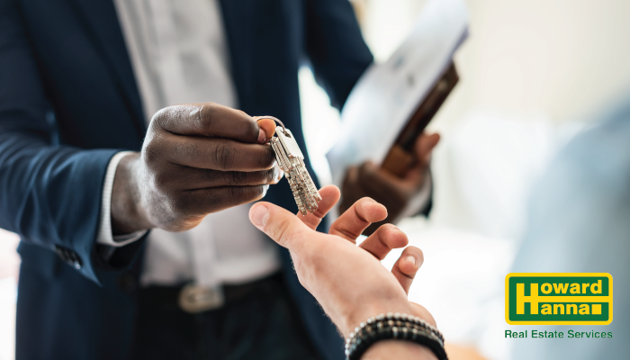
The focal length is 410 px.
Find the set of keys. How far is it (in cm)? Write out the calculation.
Position in the image: (294, 169)
Edge pixels: (273, 117), (312, 212)
Apparent span = √((312 − 273)² + (212 − 117)²) = 103 px
True span ≈ 7.8 cm
Distance = focal length × true span ÷ apparent span = 410 × 7.8 ÷ 103 = 31.0 cm
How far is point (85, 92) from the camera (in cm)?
46.1
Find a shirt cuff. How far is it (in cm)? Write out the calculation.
Position in the image: (107, 209)
Edge pixels: (112, 157), (114, 246)
Apparent span = √((114 − 112)² + (246 − 157)²) = 89 px
True span ≈ 8.2 cm
Distance = focal length × true span ÷ apparent span = 410 × 8.2 ÷ 89 = 37.8 cm
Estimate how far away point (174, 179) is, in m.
0.32
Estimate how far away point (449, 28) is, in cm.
49.4
